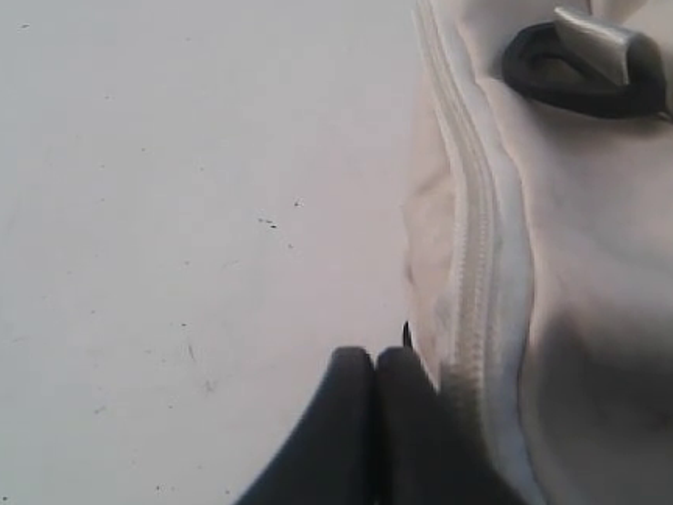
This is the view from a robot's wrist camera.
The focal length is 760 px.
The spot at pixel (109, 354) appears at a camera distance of 28.4 cm.
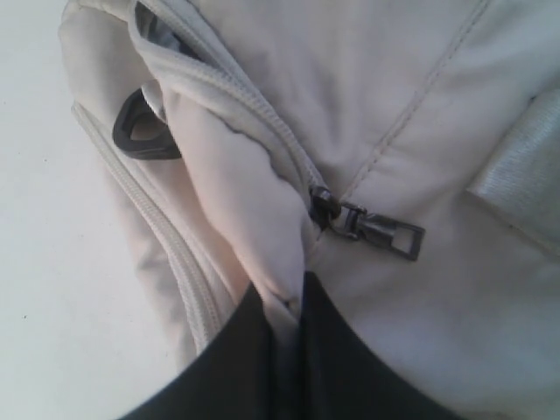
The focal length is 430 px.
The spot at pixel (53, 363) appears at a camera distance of 37.1 cm.
